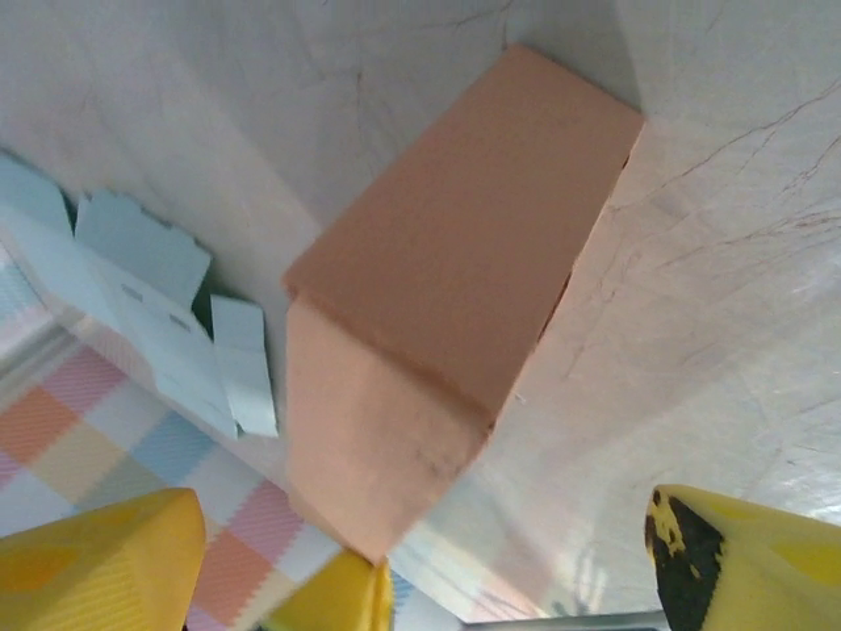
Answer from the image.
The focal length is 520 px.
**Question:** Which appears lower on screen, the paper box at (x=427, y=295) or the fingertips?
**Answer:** the fingertips

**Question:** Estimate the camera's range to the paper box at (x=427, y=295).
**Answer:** 8.8 centimeters

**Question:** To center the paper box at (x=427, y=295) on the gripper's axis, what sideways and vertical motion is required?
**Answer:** right 0.1 centimeters, up 3.7 centimeters

